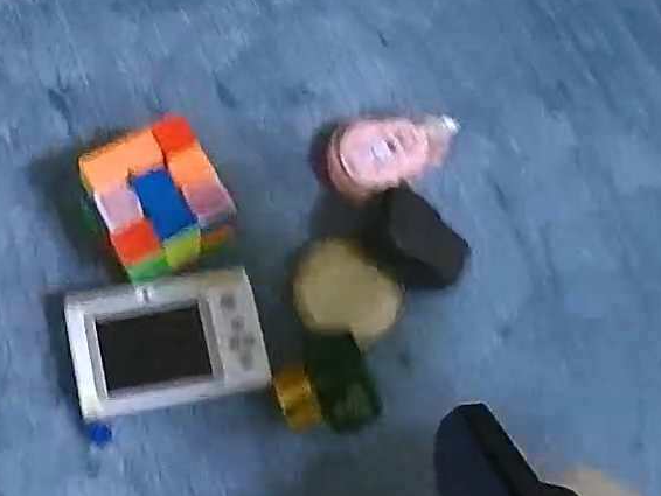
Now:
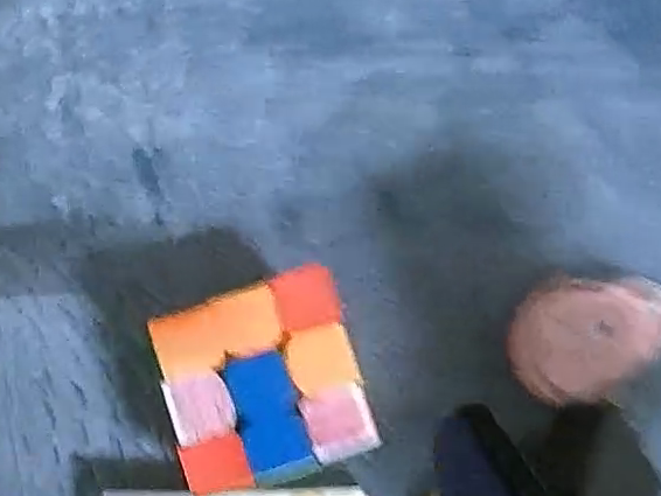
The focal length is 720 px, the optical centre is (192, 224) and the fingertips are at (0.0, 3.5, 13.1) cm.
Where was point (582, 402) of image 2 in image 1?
[380, 186]
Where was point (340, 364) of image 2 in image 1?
[203, 169]
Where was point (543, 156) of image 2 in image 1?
[333, 50]
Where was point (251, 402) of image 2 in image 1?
[151, 199]
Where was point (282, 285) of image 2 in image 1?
[157, 129]
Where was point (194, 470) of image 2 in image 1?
[123, 247]
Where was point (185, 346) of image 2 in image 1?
[103, 169]
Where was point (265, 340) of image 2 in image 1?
[153, 160]
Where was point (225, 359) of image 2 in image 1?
[129, 174]
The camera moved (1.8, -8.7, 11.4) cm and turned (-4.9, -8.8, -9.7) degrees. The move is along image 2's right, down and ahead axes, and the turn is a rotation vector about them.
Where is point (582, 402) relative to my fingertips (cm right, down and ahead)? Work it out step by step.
Same point in image 1: (380, 186)
Lens distortion: too large to triangulate
Depth by eye ≈ 21.3 cm
Right of the camera ≈ 13.2 cm
Down from the camera ≈ 6.0 cm
Offset = (right, down, depth) − fingertips = (13.2, 6.0, 21.3) − (0.0, 3.5, 13.1) = (13.2, 2.5, 8.2) cm
Between the fingers? no
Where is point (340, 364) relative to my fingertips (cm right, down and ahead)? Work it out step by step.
Same point in image 1: (203, 169)
Lens distortion: small
Without the rotation = (203, 169) rotated by (4.9, 8.8, 9.7) degrees = (330, 118)
Parallax in y = 118 − 364 = -246 px
Pixels from centre = 118 − 224 = -106 px
Depth = (focal length × move down − pixels from centre × move ahead) ÷ parallax = (720 × (-8.7) − (-106) × 11.4) ÷ (-246) = (-6264 − (-1208.4)) ÷ (-246) = -5055.6 ÷ (-246) = 20.6 cm
Right of the camera = (x − centre x) × depth ÷ focal length = (340 − 192) × 20.6 ÷ 720 = 4.2 cm
Down from the camera = (y − centre y) × depth ÷ focal length = (364 − 224) × 20.6 ÷ 720 = 4.0 cm
Offset = (right, down, depth) − fingertips = (4.2, 4.0, 20.6) − (0.0, 3.5, 13.1) = (4.2, 0.5, 7.5) cm
Between the fingers? no
